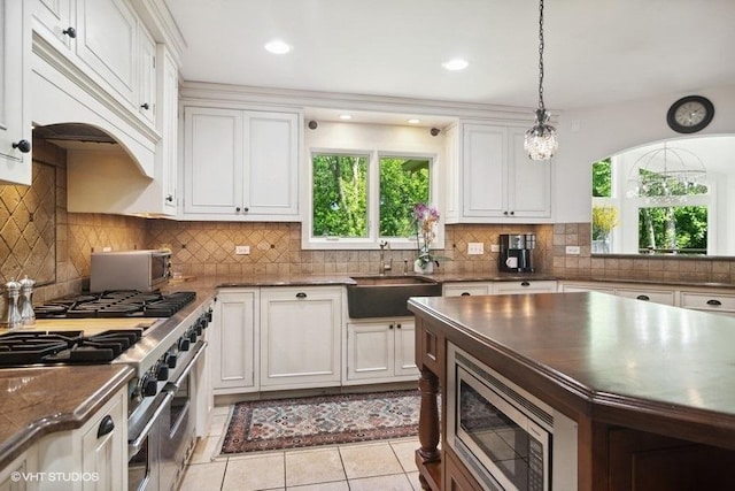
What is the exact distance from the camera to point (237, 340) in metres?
3.01

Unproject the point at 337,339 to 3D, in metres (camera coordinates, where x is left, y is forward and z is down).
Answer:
(0.24, 3.16, 0.73)

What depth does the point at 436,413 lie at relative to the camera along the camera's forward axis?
189 centimetres

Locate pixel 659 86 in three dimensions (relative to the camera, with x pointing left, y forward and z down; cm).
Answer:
(-239, 334, -130)

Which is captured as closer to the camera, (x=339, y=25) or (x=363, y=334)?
(x=339, y=25)

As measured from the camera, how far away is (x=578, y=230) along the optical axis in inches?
155

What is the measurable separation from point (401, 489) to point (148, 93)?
2.42 metres

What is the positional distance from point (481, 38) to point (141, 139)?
80.9 inches

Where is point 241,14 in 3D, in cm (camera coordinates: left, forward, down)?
(70, 227, -129)

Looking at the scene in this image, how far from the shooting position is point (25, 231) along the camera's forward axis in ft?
5.74

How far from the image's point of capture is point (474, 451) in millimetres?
1368

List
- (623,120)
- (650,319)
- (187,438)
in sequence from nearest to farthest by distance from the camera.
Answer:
1. (650,319)
2. (187,438)
3. (623,120)

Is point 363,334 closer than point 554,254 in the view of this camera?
Yes

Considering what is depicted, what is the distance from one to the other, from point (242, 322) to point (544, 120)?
7.78 feet

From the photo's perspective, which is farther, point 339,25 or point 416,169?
point 416,169

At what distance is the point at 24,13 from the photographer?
1.10 m

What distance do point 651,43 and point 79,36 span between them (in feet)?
10.1

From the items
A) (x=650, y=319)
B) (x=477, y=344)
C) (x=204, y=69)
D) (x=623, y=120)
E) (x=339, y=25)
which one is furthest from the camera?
(x=623, y=120)

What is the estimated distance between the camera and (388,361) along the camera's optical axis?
325 cm

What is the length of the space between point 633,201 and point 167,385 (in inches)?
179

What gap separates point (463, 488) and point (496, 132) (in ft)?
10.4

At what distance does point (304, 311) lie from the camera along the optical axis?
3.10m

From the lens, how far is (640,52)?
8.88 ft
